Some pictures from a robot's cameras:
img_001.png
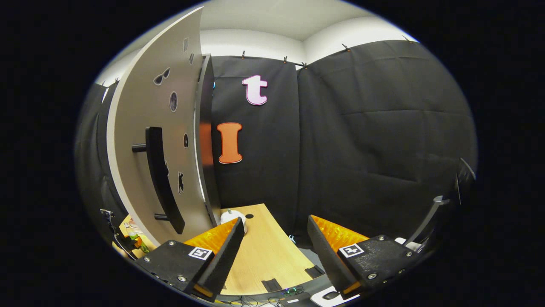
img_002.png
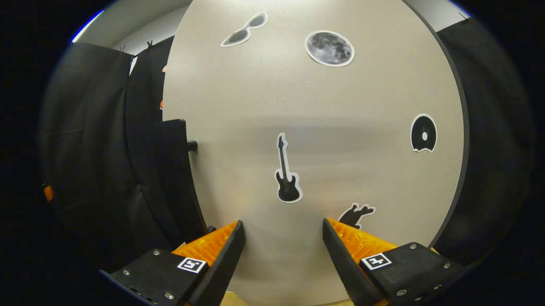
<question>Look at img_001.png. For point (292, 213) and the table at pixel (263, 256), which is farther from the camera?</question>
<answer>The more distant is point (292, 213).</answer>
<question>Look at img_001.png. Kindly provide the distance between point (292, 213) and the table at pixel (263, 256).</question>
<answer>Best guess: 84.9 cm.</answer>
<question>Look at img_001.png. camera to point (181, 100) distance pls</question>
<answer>25.2 cm or so.</answer>
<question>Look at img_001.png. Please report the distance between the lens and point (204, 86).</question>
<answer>I'd say 41.3 cm.</answer>
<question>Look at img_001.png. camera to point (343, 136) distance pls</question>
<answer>The camera is 78.7 cm from point (343, 136).</answer>
